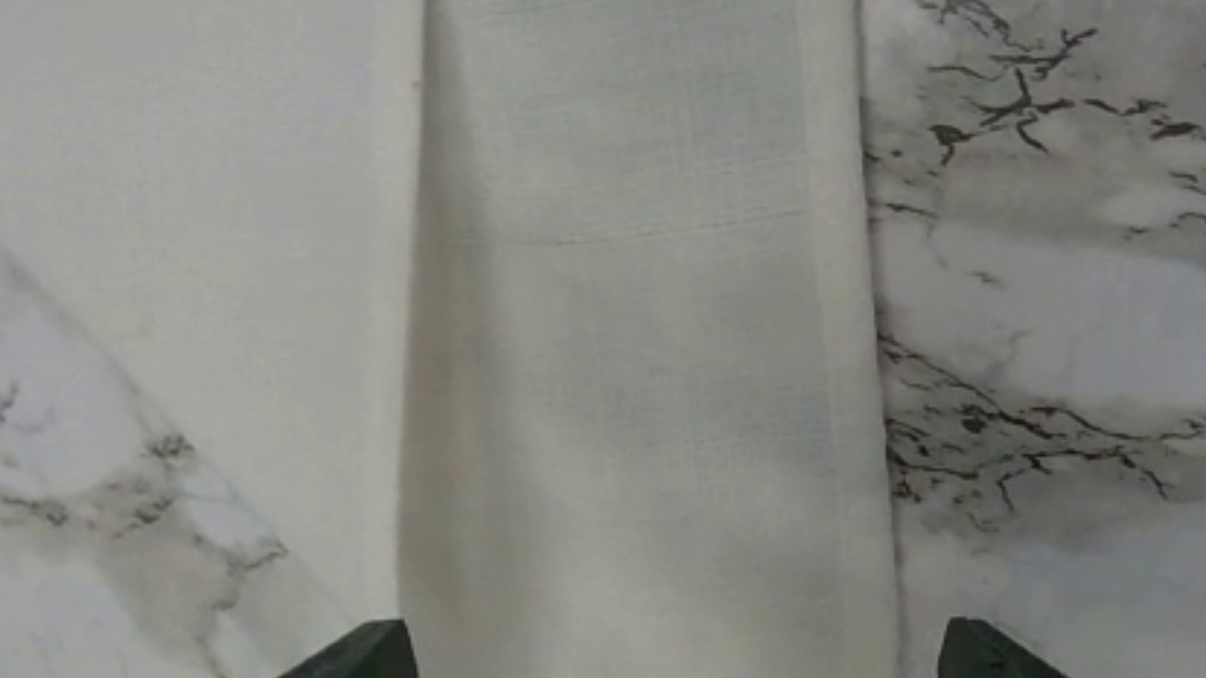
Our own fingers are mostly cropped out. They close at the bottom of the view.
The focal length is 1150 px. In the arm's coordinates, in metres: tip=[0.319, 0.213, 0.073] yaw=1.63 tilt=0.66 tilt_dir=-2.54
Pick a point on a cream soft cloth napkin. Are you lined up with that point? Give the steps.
Cream soft cloth napkin: at (441, 178)
Where the gripper would land, going straight down: (805, 515)
Offset right in the image ~ -0.068 m
Offset up in the image ~ 0.057 m
Image right, in the arm's axes = (cos(yaw), sin(yaw)) = (cos(1.63), sin(1.63)) = (-0.059, 0.998)
Image up, in the arm's axes = (-sin(yaw), cos(yaw)) = (-0.998, -0.059)
Move = offset right * image right + offset up * image up = -0.068 * (-0.059, 0.998) + 0.057 * (-0.998, -0.059) = (-0.053, -0.071) m
New position = tip + move = (0.319, 0.213) + (-0.053, -0.071) = (0.266, 0.142) m
Distance to move = sqrt((-0.053)**2 + (-0.071)**2) = 0.089 m
Lined up (within 0.02 m)? 0.089 >= 0.02, so no
